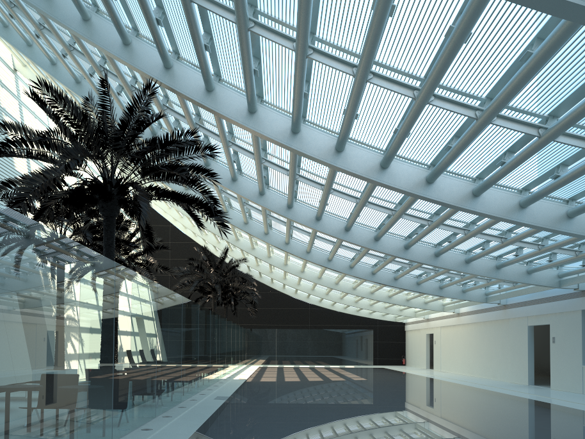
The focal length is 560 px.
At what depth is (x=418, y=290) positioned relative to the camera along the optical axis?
23203 mm

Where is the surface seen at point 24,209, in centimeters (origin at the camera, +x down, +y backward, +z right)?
(-17, -1011, -481)

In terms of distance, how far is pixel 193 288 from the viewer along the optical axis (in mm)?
28419

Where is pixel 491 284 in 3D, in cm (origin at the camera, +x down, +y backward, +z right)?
(234, -2025, 718)

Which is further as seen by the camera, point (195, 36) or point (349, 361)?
point (349, 361)

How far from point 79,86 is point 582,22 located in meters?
15.9

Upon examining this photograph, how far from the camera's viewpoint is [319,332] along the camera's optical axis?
39.8 metres

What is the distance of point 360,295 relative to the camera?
2918 centimetres

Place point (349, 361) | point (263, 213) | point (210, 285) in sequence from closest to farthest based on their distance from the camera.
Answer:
1. point (263, 213)
2. point (210, 285)
3. point (349, 361)

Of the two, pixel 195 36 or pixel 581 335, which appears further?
pixel 581 335

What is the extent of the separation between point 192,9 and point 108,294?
14.9 feet

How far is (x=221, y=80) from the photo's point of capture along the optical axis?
12.0m

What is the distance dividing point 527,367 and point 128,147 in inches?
657

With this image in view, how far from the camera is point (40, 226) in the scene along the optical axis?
223 inches

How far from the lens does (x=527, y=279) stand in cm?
1726

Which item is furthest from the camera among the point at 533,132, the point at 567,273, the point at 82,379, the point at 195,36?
the point at 567,273

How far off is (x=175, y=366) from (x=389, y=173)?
20.9 ft

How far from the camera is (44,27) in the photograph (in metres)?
15.5

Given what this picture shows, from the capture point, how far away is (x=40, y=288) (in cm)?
557

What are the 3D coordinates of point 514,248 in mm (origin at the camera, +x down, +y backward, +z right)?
(840, -16173, 6338)

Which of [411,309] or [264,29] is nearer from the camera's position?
[264,29]

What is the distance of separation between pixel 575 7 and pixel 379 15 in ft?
7.47

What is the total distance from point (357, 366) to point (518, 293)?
66.1ft
